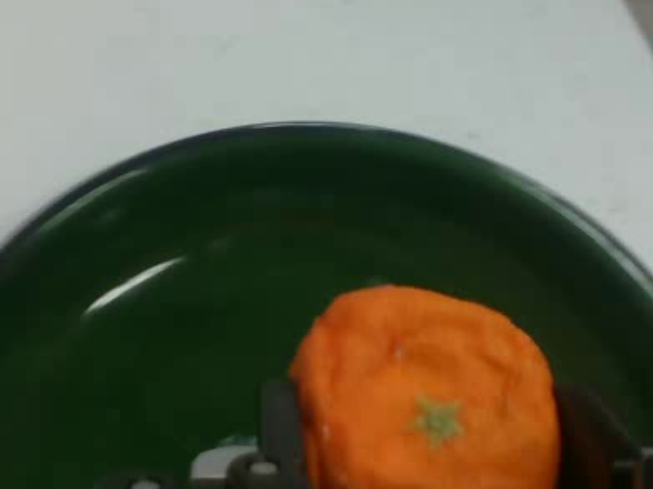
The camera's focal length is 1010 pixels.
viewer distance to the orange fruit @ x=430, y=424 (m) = 0.161
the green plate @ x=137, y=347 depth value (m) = 0.298
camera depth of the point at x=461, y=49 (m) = 0.359
